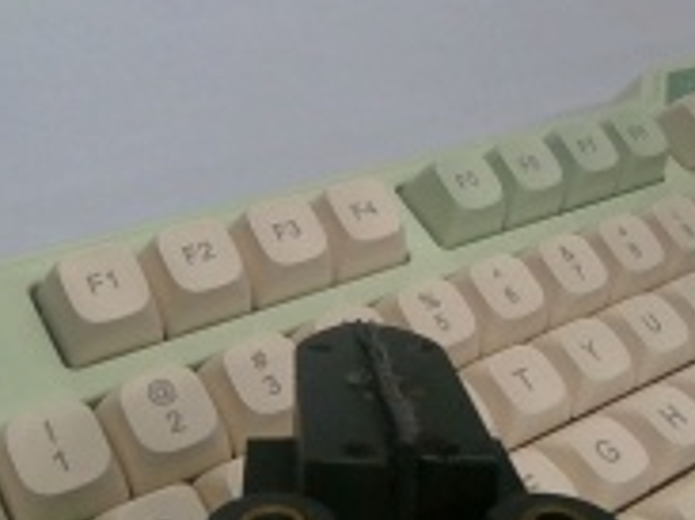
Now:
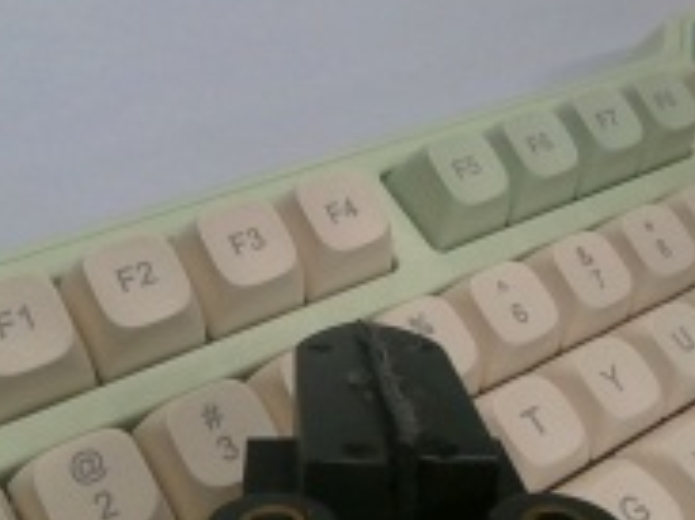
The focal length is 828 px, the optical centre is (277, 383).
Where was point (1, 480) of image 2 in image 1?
[92, 403]
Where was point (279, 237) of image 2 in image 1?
[312, 228]
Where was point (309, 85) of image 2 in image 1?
[334, 125]
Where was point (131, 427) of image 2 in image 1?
[195, 367]
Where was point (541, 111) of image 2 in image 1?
[530, 139]
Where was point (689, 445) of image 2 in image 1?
[655, 405]
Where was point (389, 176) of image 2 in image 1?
[402, 189]
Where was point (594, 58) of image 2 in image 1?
[585, 109]
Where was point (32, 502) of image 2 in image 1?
[116, 418]
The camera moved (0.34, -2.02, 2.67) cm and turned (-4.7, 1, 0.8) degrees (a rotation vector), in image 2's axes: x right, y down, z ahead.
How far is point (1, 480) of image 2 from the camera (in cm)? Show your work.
Same point in image 1: (92, 403)
Lens distortion: small
With the camera's turn undone = (92, 403) rotated by (4.7, -1, -0.8) degrees = (76, 338)
Shift in y = 338 - 480 = -142 px
Pixels from centre = 338 - 383 = -45 px
Depth = (focal length × move down - pixels from centre × move ahead) / shift = (828 × (-2.02) - (-45) × 2.67) / (-142) = (-1672.56 - (-120.15)) / (-142) = -1552.41 / (-142) = 10.9 cm
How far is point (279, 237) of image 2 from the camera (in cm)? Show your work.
Same point in image 1: (312, 228)
Lens distortion: small
With the camera's turn undone = (312, 228) rotated by (4.7, -1, -0.8) degrees = (295, 156)
Shift in y = 156 - 237 = -81 px
Pixels from centre = 156 - 383 = -227 px
Depth = (focal length × move down - pixels from centre × move ahead) / shift = (828 × (-2.02) - (-227) × 2.67) / (-81) = (-1672.56 - (-606.09)) / (-81) = -1066.47 / (-81) = 13.2 cm
